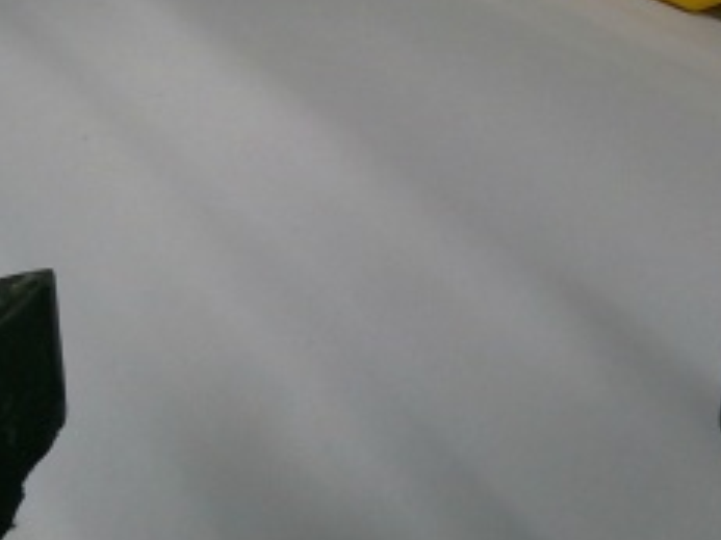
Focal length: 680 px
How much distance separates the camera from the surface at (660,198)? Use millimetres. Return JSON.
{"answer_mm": 182}
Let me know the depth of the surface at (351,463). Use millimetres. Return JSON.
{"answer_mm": 145}
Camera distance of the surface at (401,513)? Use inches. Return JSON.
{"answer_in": 5.5}
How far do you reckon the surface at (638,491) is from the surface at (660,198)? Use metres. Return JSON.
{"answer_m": 0.080}
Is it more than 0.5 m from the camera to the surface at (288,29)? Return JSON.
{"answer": false}
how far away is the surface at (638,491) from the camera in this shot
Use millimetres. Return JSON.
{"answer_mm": 139}
